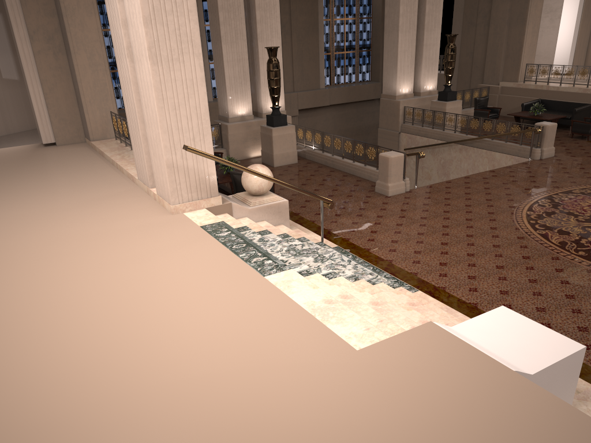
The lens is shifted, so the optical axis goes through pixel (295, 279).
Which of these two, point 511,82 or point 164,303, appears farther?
point 511,82

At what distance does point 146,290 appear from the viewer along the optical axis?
4988 millimetres

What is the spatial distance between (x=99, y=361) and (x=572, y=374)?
149 inches

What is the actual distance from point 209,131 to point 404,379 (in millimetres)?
4673

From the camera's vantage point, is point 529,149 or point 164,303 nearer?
point 164,303

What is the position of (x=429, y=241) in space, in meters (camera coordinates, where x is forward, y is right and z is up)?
(8.24, 2.18, 0.62)

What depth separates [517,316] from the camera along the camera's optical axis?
4.54 m

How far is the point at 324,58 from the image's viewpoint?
22.5 meters

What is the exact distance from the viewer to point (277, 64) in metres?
12.3

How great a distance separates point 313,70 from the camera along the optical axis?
71.2 ft

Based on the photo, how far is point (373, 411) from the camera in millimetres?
3293

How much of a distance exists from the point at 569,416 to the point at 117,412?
2.91 m

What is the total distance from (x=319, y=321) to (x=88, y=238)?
3541 mm

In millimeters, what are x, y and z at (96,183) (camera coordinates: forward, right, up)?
(8688, -3407, 1653)

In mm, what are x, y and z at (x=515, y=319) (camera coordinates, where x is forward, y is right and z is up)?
(4494, 1946, -354)

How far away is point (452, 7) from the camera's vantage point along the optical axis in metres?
25.0

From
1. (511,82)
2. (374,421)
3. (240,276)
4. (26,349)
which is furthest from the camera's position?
(511,82)

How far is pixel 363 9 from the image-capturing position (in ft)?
74.0

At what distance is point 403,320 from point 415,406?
1541 mm

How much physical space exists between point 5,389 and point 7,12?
10.2 meters

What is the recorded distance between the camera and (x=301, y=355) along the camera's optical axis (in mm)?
3893

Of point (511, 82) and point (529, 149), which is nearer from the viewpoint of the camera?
point (529, 149)

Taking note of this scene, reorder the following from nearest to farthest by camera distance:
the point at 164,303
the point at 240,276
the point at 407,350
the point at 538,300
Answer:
1. the point at 407,350
2. the point at 164,303
3. the point at 240,276
4. the point at 538,300
